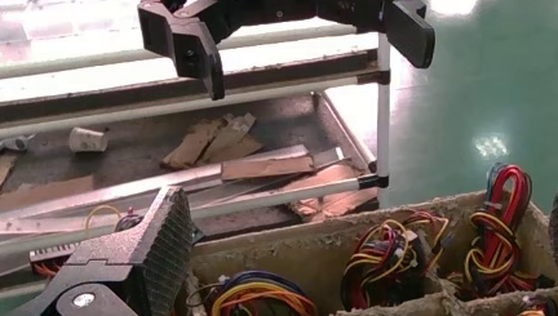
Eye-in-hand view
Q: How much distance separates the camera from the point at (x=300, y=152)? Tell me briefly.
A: Maybe 5.1 feet.
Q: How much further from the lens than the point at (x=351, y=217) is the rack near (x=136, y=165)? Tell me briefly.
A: 3.7 feet behind.
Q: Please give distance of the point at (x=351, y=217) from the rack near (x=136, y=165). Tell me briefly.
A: 3.9 feet or so.
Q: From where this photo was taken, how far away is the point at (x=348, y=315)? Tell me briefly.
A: 1.3 feet or so.
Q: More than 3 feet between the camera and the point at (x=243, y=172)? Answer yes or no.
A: Yes.
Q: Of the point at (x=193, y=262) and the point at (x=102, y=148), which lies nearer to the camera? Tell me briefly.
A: The point at (x=193, y=262) is in front.
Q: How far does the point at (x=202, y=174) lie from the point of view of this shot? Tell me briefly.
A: I'd estimate 4.9 feet.
